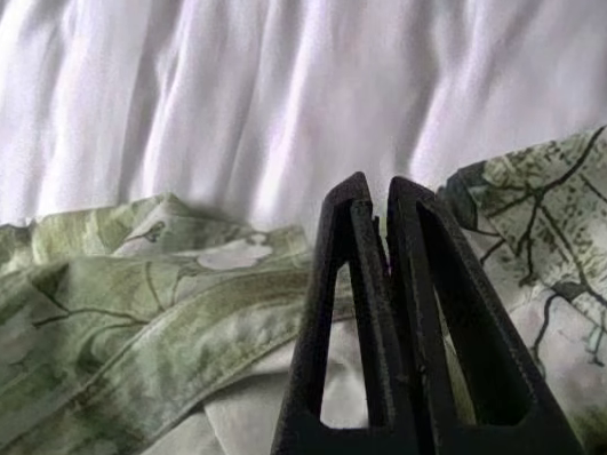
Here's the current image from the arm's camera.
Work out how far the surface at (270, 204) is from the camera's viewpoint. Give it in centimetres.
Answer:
31.5
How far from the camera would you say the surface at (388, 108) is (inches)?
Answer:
11.1
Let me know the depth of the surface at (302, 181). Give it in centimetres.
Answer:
31.0
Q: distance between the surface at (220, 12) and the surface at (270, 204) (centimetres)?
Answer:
8.1
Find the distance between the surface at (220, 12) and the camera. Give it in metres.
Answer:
0.303
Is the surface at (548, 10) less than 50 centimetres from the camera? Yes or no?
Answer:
Yes.
